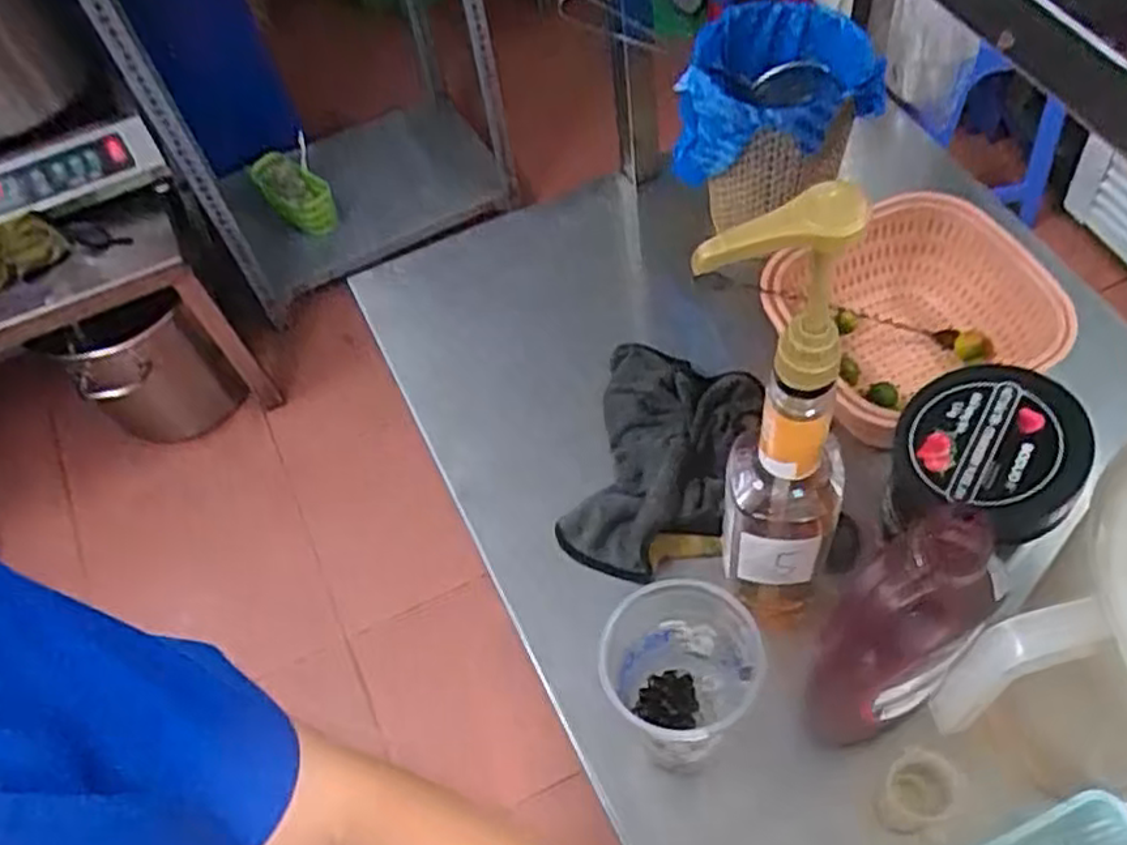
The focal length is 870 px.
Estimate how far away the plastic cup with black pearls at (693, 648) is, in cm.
56.0
